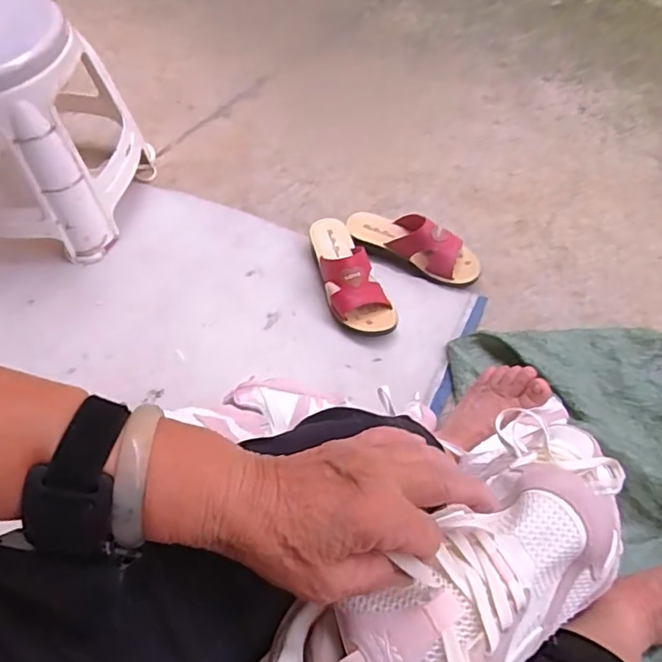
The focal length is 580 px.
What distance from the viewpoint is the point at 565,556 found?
1.116 ft

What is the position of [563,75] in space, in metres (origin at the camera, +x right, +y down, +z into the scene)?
(0.501, -0.552, 1.256)

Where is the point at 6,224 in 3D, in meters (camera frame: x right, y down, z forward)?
(-0.505, -0.165, 0.904)

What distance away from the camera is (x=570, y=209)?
1036mm

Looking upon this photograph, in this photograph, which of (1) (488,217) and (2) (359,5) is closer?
(1) (488,217)

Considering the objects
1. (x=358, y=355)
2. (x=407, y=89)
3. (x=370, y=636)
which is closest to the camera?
(x=370, y=636)

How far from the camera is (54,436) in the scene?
9.97 inches

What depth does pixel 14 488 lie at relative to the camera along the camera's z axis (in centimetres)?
25.2

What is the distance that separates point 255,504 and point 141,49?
50.57 inches

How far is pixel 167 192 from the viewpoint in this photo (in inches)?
40.95

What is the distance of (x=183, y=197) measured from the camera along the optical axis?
1035mm

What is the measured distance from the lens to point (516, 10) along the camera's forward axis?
1425mm

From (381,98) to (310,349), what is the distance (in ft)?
1.959

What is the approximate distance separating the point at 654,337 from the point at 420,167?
1.602ft

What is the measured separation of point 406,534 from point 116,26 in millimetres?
1437

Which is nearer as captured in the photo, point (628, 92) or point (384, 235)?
point (384, 235)

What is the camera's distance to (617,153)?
1.119 metres

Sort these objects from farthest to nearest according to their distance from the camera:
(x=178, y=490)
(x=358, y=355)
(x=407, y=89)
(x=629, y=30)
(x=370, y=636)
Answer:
(x=629, y=30) > (x=407, y=89) > (x=358, y=355) > (x=370, y=636) > (x=178, y=490)

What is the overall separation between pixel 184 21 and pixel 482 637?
139.4 cm

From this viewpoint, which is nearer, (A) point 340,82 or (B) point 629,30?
(A) point 340,82

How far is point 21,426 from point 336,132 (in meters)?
0.961

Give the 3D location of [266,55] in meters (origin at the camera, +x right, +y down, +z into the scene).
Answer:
(-0.140, -0.596, 1.259)

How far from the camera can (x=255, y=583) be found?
1.103 ft
